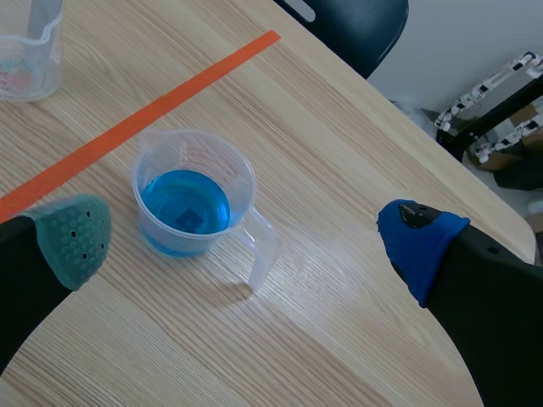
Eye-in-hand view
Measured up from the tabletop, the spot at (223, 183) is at 44 mm.
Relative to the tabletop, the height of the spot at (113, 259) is 0 mm.
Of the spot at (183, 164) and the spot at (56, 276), the spot at (183, 164) is lower.
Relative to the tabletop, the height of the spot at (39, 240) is 216 mm.
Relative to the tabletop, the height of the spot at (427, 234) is 244 mm.
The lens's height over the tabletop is 310 mm.
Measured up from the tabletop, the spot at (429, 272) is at 240 mm.
